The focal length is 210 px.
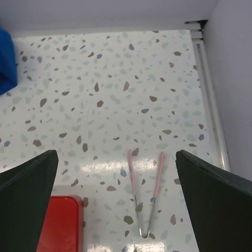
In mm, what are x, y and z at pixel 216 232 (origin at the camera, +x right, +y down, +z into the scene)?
(39, 46, 89)

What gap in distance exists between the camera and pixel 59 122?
0.487 meters

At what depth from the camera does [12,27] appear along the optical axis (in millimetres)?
550

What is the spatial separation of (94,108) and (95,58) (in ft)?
0.462

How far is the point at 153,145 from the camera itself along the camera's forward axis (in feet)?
1.577

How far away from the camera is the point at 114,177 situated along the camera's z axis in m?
0.456

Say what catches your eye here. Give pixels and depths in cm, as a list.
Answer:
- box [58, 226]: 36.0 cm

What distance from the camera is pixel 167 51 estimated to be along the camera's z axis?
1.830ft

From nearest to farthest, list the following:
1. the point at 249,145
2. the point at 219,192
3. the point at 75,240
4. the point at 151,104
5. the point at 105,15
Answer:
1. the point at 219,192
2. the point at 75,240
3. the point at 249,145
4. the point at 151,104
5. the point at 105,15

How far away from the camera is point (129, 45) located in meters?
0.559

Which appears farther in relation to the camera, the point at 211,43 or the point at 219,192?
the point at 211,43

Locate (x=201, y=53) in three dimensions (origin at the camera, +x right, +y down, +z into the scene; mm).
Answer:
(208, -199, 575)

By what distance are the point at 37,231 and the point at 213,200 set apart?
0.094 meters

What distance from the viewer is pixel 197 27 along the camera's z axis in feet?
1.971

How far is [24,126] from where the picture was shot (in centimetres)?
48.1

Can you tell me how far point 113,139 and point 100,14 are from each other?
0.338 metres

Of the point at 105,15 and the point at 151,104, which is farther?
the point at 105,15

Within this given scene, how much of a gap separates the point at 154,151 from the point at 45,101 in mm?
292
